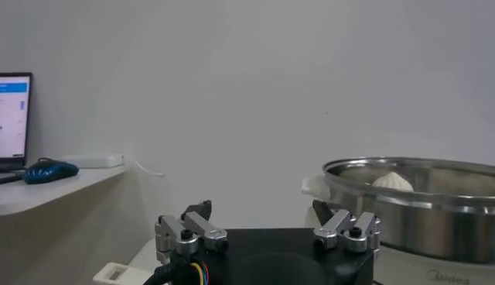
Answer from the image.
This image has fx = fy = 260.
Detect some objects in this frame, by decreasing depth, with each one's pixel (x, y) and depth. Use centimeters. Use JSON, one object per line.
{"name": "white power strip", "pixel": [82, 161], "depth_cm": 59.5}
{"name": "blue computer mouse", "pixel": [46, 170], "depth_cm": 45.4}
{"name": "white plastic handle", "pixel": [316, 186], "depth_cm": 40.9}
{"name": "silver metal steamer pot", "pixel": [449, 214], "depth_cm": 27.0}

